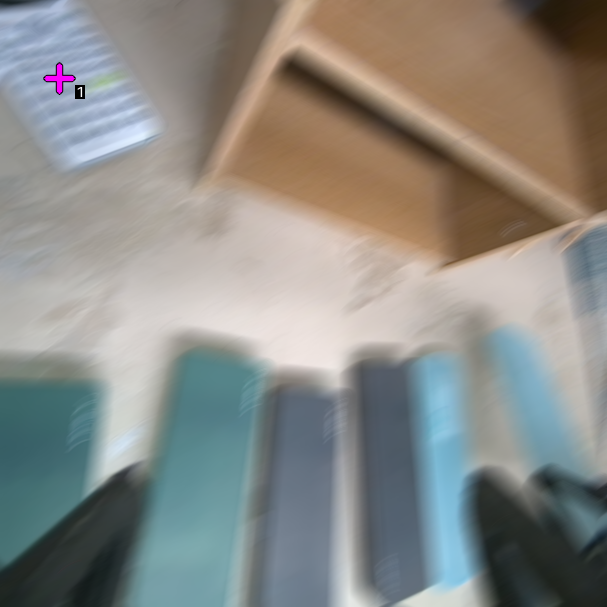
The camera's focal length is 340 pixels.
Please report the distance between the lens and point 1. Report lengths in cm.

25.4

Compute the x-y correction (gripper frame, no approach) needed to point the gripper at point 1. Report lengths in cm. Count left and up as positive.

[+18.7, +10.9]

